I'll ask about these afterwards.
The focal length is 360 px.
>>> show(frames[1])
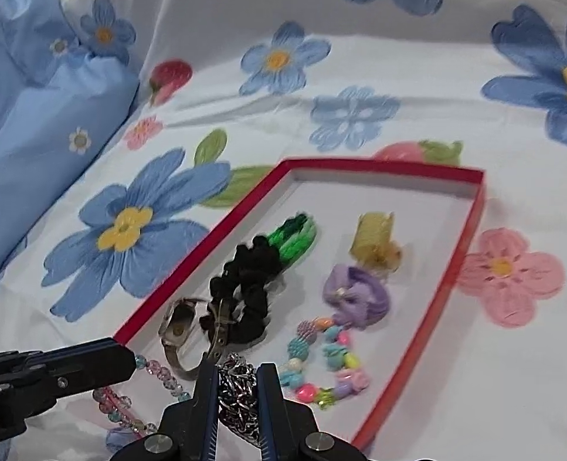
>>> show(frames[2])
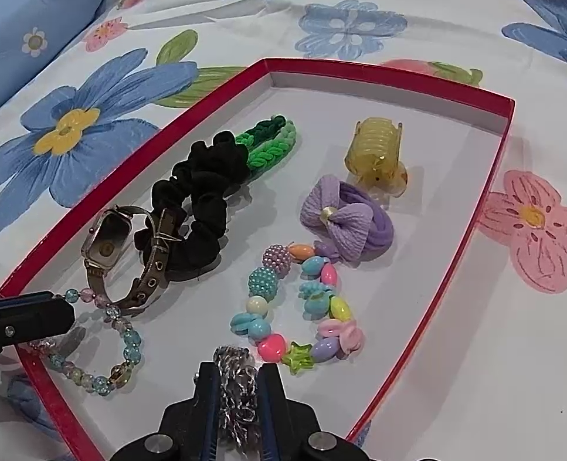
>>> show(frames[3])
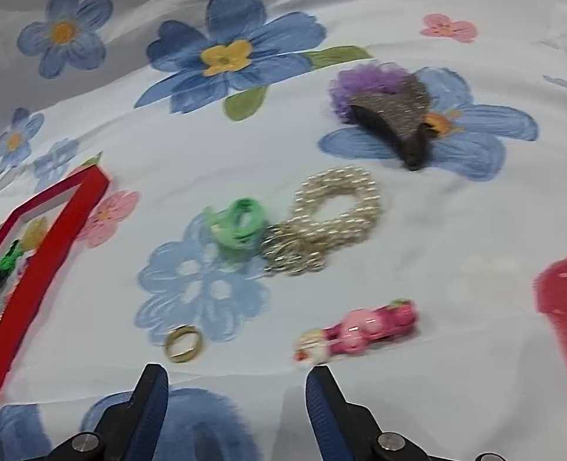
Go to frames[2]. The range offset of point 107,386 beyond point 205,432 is 0.065 metres.
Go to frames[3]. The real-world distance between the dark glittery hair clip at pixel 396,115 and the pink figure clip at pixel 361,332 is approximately 0.160 metres.
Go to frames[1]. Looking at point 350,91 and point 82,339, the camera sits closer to point 82,339.
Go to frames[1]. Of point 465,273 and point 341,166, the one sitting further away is point 341,166.
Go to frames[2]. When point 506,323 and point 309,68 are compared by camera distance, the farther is point 309,68.
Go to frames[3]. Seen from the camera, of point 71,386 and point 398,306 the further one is point 71,386.
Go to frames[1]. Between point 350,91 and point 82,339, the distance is 0.411 metres.
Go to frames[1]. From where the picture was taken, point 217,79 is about 0.553 metres away.
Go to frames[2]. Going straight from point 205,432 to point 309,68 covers 0.277 metres.
